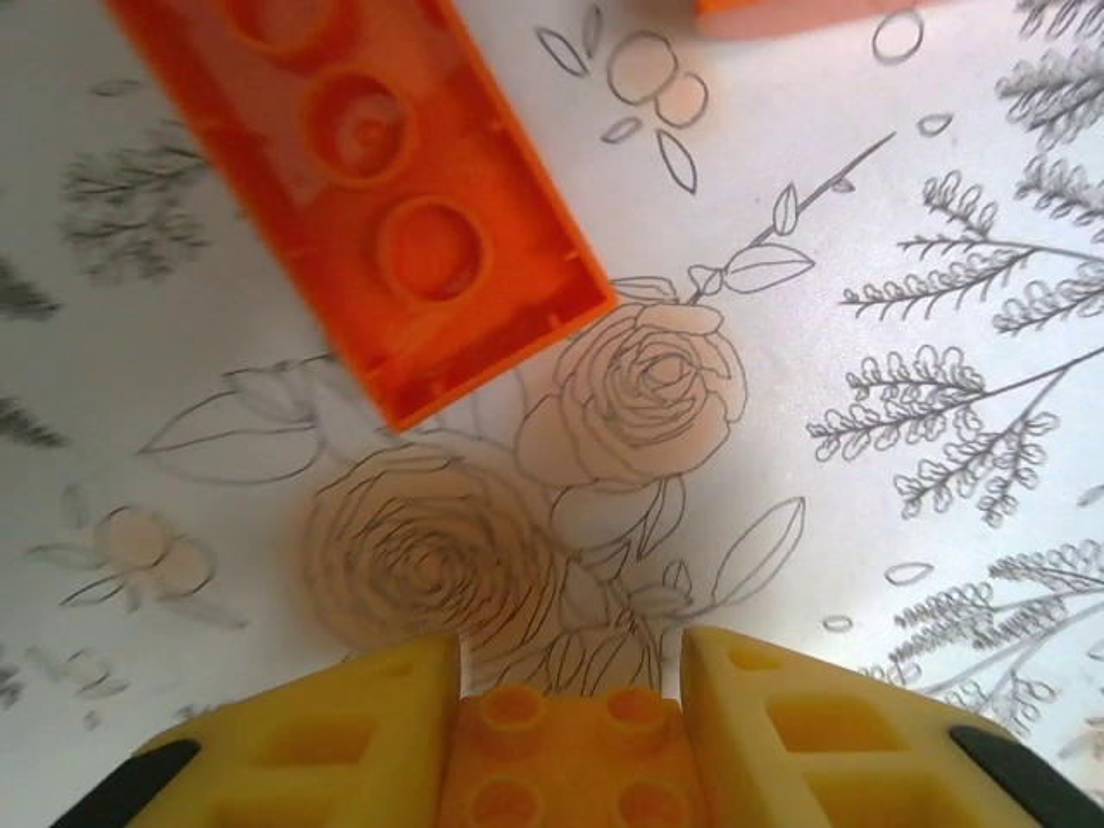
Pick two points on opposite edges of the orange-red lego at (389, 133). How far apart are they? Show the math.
Real size ≈ 3.1 cm
Endpoints: (256, 223), (487, 69)
Size in pixels = √((487 - 256)² + (223 - 69)²) = 278 px
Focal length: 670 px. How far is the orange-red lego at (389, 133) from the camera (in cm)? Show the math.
Depth = focal length · real size / size in pixels = 670 · 3.1 / 278 = 7.5 cm
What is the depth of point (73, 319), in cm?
9.1
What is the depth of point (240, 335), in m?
0.09
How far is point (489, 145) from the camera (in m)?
0.08
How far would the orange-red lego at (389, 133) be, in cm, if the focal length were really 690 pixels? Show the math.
Depth = focal length · real size / size in pixels = 690 · 3.1 / 278 = 7.7 cm
